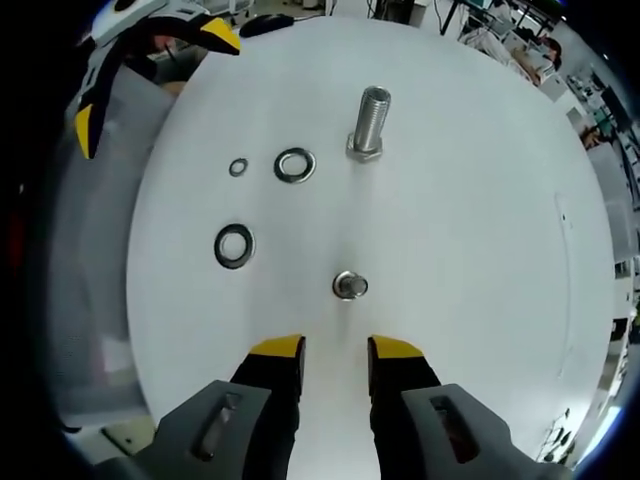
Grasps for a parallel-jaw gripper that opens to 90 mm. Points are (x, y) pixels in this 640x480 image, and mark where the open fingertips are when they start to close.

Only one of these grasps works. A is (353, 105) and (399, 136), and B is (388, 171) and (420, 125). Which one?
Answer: A

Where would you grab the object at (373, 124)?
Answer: [[331, 109], [410, 138]]

